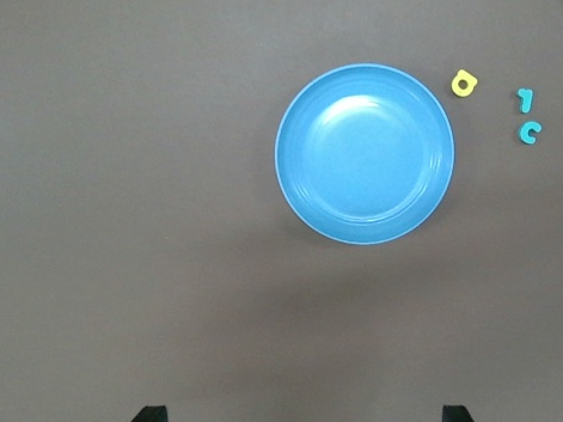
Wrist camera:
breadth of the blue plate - 0.198 m.
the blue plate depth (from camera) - 0.528 m.
